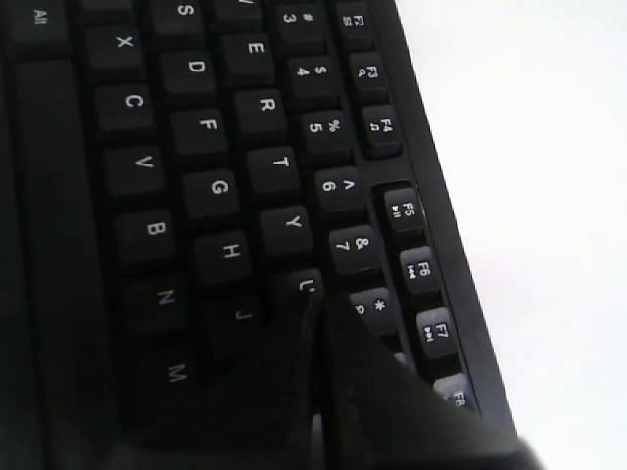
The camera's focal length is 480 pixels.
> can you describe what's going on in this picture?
a black keyboard with white lettering lies on a plain white surface, turned so its rows run up and down the picture. a dark, blurry shape, likely the gripper, comes in from the bottom and covers some of the keys.
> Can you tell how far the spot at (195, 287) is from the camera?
5.2 inches
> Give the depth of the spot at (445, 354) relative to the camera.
5.6 inches
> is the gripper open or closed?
looks closed, though it's dark and blurry
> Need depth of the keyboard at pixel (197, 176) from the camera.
5.4 inches
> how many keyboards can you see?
there's just one keyboard.
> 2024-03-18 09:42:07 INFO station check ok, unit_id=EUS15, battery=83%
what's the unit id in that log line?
the unit id is EUS15.
